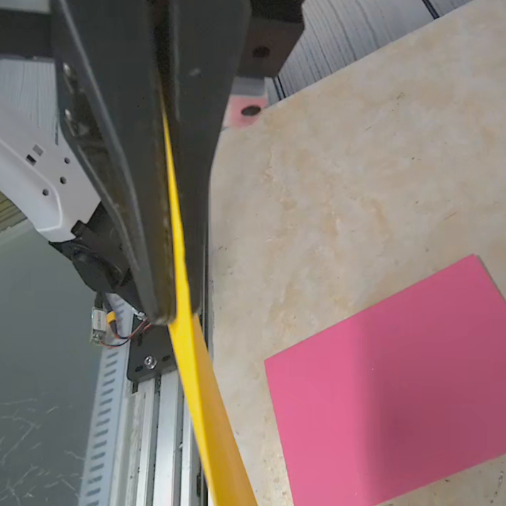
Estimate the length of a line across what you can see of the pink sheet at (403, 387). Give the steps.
Physical size ~ 13.9 cm
Opposite edges: (370, 308), (441, 478)
Apparent size = sqrt((441 - 370)**2 + (478 - 308)**2) = 184 px
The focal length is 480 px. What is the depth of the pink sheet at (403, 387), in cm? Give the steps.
Depth = focal length * physical size / apparent size = 480 * 13.9 / 184 = 36.3 cm
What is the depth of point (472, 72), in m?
0.523
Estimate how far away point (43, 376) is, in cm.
57.7
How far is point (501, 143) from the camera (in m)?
0.454
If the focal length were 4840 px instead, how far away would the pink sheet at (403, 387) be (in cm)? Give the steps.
Depth = focal length * physical size / apparent size = 4840 * 13.9 / 184 = 365.6 cm
